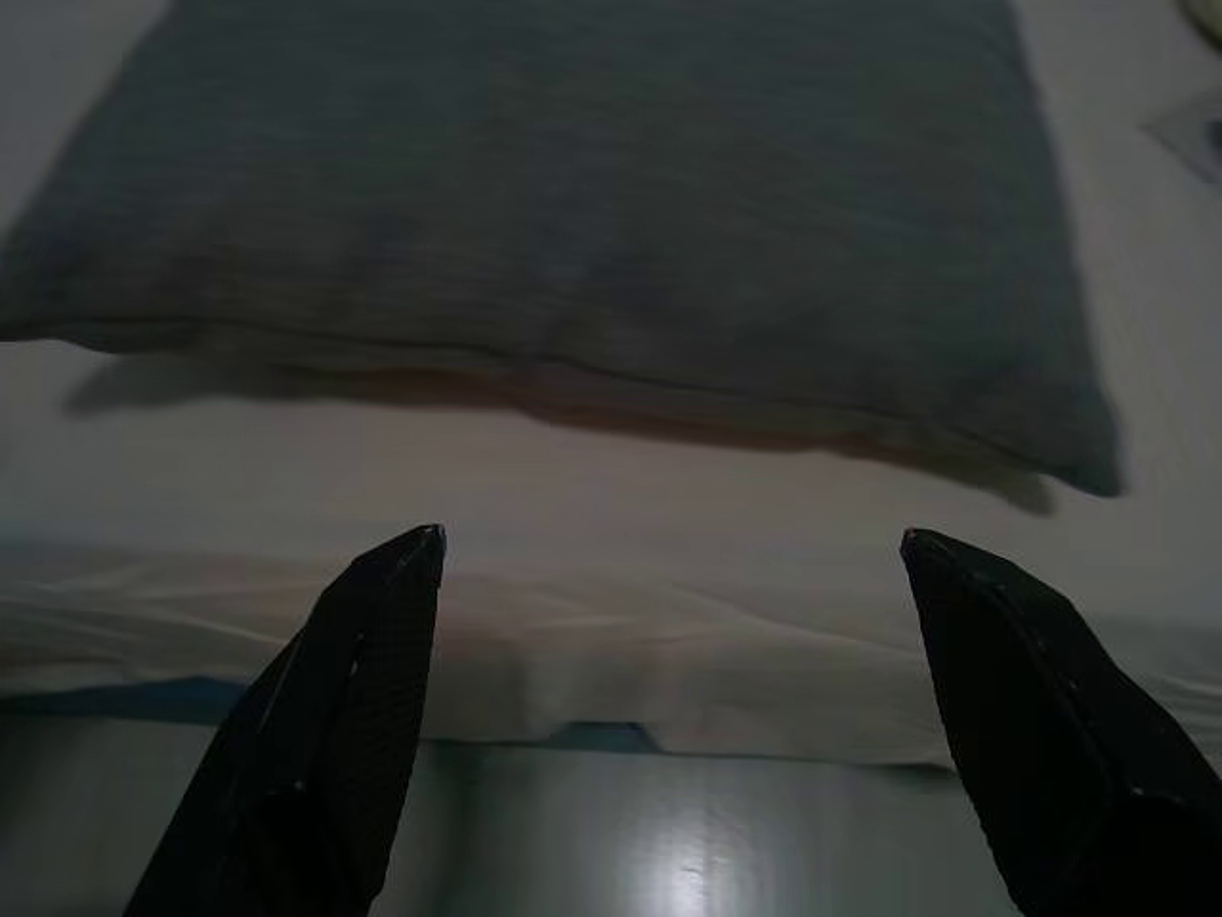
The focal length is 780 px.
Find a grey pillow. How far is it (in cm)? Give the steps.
Pixel: (774, 214)
Endpoints: (96, 110), (1070, 249)
Size in pixels = √((1070 - 96)² + (249 - 110)²) = 984 px
Real size ≈ 32.0 cm
Distance from the camera = focal length × real size / size in pixels = 780 × 32.0 / 984 = 25.4 cm
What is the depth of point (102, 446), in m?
0.325
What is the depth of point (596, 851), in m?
0.646
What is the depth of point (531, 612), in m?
0.295
